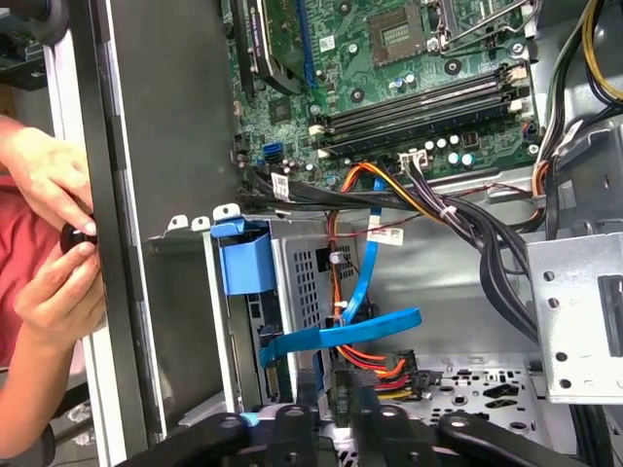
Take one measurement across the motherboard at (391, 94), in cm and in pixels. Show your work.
Real span ≈ 25.0 cm
Endpoints: (235, 94), (531, 94)
Span in the image = 531 − 235 = 296 px
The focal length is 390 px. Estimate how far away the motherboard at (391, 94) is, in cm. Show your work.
Depth = focal length × real span ÷ span in the image = 390 × 25.0 ÷ 296 = 32.9 cm
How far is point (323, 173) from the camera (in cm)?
33.3
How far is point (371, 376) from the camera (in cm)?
15.3
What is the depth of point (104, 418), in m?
0.487
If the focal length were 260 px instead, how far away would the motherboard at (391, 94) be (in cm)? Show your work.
Depth = focal length × real span ÷ span in the image = 260 × 25.0 ÷ 296 = 22.0 cm
